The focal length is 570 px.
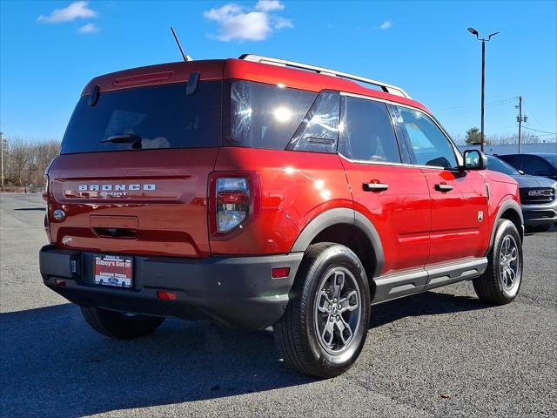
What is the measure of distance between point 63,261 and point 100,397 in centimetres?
94

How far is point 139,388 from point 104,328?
44.8 inches

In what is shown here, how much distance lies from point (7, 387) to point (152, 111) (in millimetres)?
1969

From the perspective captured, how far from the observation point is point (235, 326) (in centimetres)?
340

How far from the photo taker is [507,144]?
7112 cm

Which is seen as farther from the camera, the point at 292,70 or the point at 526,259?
the point at 526,259

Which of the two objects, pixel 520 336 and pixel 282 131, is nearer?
pixel 282 131

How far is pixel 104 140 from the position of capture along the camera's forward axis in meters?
3.84

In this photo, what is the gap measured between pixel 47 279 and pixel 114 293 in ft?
2.37

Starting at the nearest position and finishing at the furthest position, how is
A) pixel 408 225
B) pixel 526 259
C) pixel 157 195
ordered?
pixel 157 195 → pixel 408 225 → pixel 526 259

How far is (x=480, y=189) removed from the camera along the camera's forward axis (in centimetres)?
539

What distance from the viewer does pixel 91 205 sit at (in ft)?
12.2

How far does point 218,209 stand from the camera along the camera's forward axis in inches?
127

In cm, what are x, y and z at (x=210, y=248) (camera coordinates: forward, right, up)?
(325, -39, -23)

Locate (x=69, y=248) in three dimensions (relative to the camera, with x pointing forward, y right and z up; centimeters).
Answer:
(391, -144, -27)

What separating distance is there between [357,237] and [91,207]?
6.00ft

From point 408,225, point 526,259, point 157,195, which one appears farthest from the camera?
point 526,259

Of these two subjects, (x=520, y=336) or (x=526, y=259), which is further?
(x=526, y=259)

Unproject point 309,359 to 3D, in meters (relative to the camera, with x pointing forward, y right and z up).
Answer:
(3.50, 0.19, -0.92)

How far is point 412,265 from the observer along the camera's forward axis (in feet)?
14.8

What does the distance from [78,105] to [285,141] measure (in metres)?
1.65

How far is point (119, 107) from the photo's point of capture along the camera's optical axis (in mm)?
3867

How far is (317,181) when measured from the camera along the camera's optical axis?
3596 millimetres
